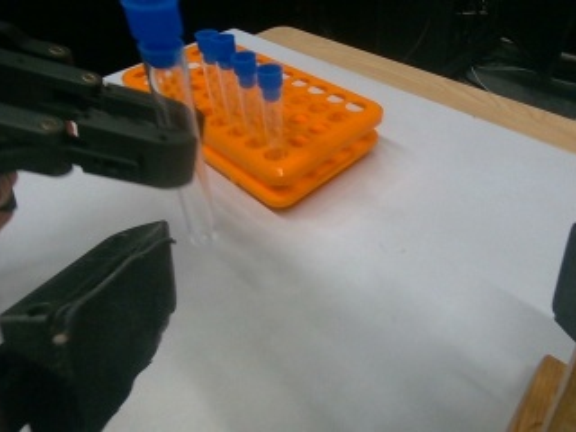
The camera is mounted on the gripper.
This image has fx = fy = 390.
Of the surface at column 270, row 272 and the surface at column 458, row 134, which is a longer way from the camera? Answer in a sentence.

As for the surface at column 270, row 272 and the surface at column 458, row 134, the farther away is the surface at column 458, row 134.

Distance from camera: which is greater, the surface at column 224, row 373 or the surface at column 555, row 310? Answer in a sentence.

Of the surface at column 224, row 373 and the surface at column 555, row 310, the one sitting further away is the surface at column 224, row 373.

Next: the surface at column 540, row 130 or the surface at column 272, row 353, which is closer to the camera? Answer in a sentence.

The nearer to the camera, of the surface at column 540, row 130 and the surface at column 272, row 353, is the surface at column 272, row 353.

